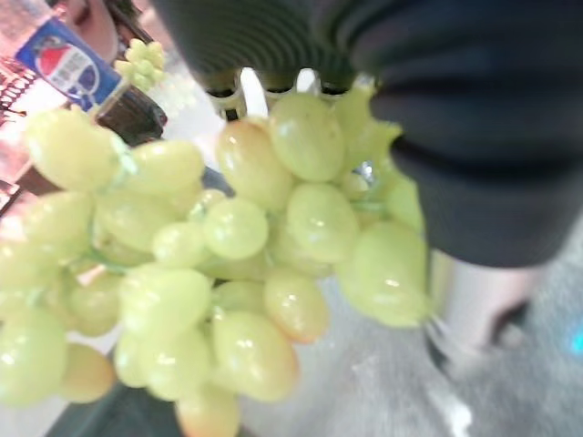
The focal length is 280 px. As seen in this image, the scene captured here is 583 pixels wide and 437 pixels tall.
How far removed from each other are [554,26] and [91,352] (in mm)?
169

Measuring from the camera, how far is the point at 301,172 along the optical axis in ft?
0.330

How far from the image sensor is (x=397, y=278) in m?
0.086

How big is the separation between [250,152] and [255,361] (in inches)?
2.91

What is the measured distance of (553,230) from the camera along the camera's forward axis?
0.052 meters

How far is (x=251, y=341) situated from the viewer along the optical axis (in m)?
0.100

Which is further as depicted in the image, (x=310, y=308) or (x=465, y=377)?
(x=310, y=308)

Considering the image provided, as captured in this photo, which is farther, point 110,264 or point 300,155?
point 110,264

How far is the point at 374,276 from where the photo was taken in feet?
0.296

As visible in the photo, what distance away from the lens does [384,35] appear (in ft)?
0.156

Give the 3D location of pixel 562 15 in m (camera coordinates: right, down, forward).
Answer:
(0.032, -0.027, 0.034)

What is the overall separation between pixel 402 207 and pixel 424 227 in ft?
0.104

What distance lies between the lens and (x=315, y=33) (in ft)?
0.198

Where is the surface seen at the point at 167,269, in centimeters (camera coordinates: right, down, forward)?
(-5.1, 1.4, 11.1)

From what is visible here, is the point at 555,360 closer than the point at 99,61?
Yes

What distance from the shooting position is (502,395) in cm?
13.4

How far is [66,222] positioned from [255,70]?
97mm

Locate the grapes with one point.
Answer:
[228,274]
